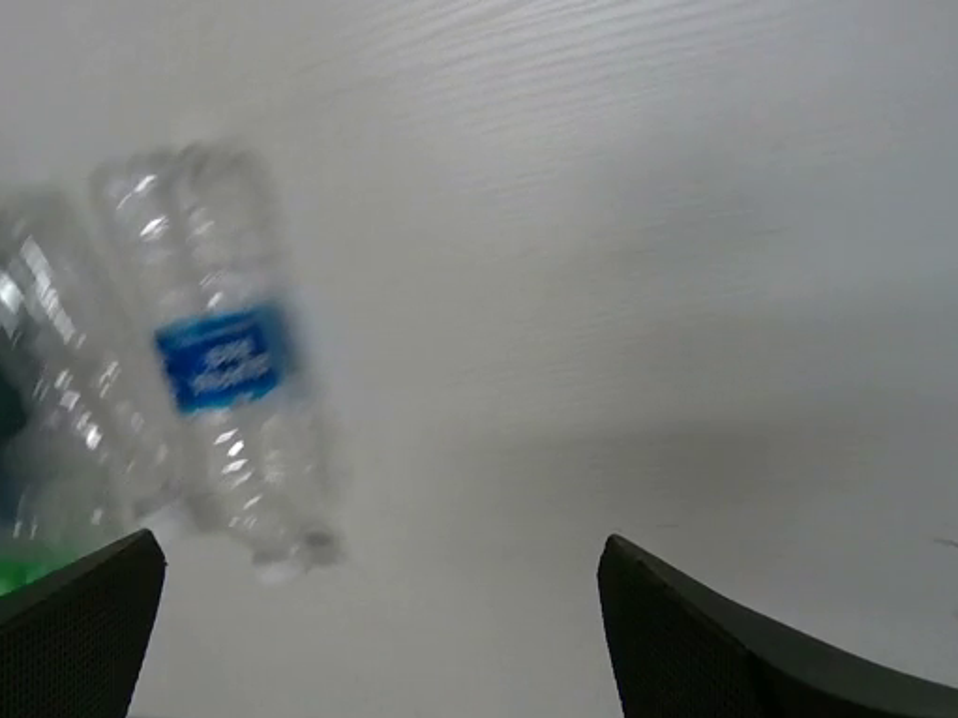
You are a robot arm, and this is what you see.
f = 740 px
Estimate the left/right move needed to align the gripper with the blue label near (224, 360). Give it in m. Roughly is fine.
0.08 metres left.
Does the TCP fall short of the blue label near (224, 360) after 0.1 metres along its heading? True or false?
true
